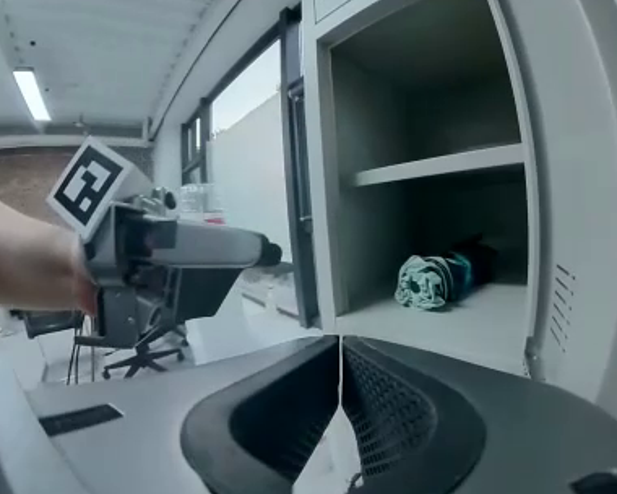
(1) Quick sanity check: the point at (x=346, y=109) more than 0.55m out from the camera?
Solution: No
(2) Is distance camera to the point at (x=422, y=286) smaller than 0.7m?
Solution: Yes
(3) Say the depth of the point at (x=184, y=82). In meters, please.
Solution: 2.23
